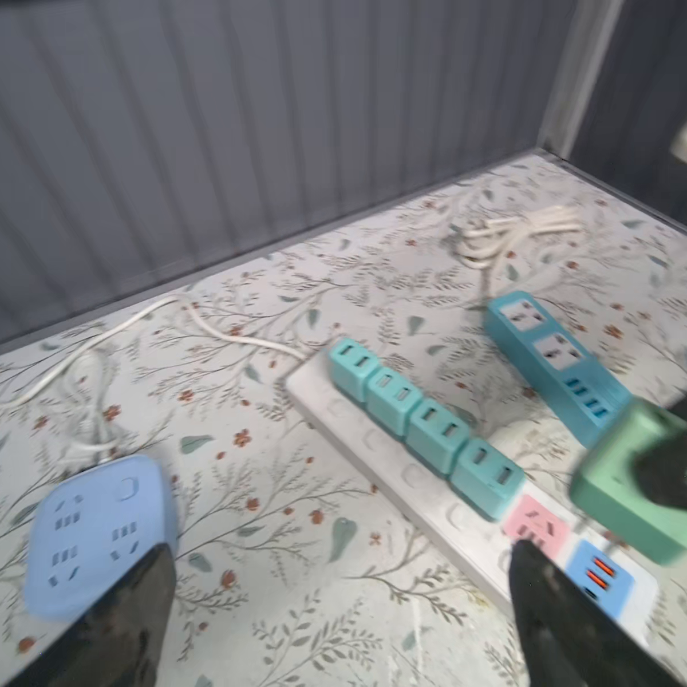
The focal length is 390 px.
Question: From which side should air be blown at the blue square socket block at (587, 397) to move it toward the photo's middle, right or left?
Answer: right

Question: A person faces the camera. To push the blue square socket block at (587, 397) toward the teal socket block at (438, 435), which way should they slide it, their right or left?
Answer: right

